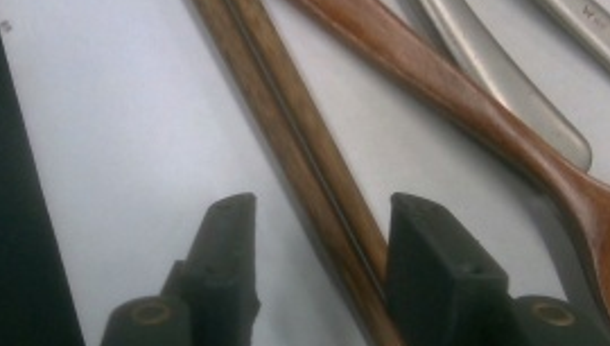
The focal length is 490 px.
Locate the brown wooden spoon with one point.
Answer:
[523,154]

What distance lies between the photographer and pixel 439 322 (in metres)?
0.076

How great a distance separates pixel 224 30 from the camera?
0.434 ft

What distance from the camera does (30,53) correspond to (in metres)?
0.126

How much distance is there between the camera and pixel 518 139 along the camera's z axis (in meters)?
0.127

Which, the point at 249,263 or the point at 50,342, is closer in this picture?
the point at 249,263

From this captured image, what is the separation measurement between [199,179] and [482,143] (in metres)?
0.075

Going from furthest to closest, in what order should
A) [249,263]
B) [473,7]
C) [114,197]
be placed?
[473,7] > [114,197] > [249,263]

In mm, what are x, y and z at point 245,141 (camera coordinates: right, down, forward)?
(-16, -8, 129)

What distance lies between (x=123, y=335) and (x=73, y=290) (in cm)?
6.5

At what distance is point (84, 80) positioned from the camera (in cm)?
12.6

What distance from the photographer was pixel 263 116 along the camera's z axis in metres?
0.130

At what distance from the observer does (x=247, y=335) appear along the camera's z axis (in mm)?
80

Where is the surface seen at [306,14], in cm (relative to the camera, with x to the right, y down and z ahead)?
(0.0, -4.3, 13.7)

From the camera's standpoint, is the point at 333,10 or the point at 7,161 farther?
the point at 7,161

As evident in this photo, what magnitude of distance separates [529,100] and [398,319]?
77 mm

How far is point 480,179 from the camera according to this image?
13.5 cm

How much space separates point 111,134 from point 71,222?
0.025 metres
